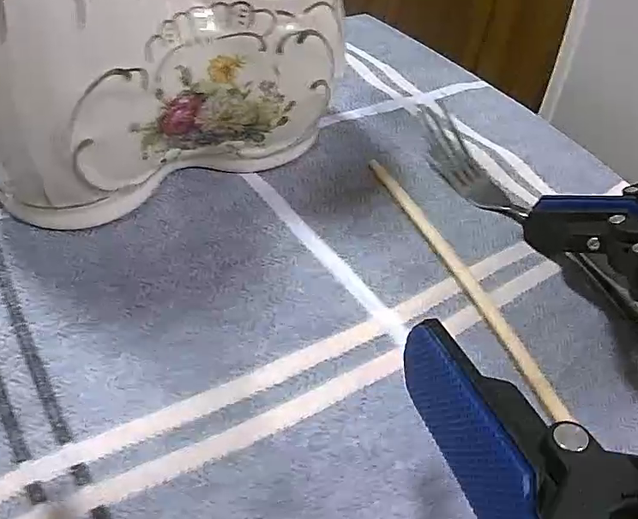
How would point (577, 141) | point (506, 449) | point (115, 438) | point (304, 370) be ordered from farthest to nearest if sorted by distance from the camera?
1. point (577, 141)
2. point (304, 370)
3. point (115, 438)
4. point (506, 449)

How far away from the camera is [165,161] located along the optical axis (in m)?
0.204

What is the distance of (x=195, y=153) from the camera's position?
220 millimetres

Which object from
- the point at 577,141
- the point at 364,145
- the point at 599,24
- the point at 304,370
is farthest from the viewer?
the point at 577,141

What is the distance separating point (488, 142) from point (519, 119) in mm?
44

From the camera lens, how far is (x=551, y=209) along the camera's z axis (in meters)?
0.215

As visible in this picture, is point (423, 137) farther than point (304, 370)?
Yes

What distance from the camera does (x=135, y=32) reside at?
14.6cm

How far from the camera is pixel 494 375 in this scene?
18.0 cm

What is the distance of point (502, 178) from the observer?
0.257 m

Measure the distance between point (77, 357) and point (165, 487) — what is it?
54mm

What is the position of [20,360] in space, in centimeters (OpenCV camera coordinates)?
(-9.6, 3.6, 15.2)

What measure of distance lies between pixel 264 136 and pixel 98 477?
146 millimetres

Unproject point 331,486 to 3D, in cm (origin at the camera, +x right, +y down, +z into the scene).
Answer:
(0.7, 6.7, 14.6)

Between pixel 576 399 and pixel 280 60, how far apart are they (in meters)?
0.169

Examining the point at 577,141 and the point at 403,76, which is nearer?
the point at 403,76

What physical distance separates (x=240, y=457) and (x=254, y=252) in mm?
83

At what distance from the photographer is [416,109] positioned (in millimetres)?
289

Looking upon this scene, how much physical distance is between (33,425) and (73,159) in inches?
3.53

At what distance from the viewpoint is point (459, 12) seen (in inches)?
19.68

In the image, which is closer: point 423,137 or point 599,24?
point 423,137

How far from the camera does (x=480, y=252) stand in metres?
0.221

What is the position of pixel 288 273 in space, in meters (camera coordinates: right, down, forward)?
(-0.011, 0.005, 0.199)
